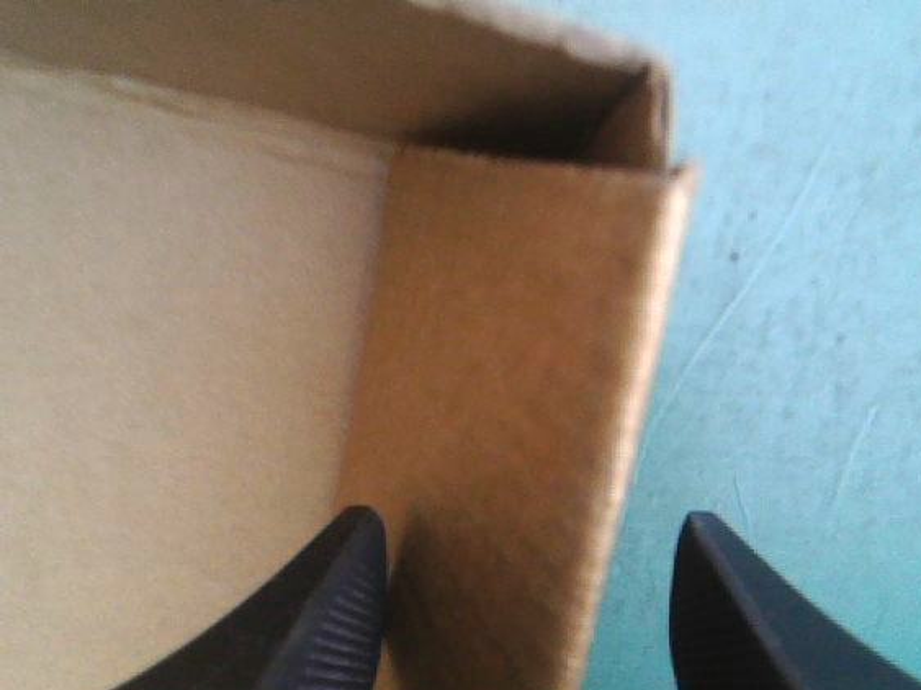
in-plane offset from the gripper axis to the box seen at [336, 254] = 41 millimetres left / 33 millimetres up
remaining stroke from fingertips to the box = 64 millimetres
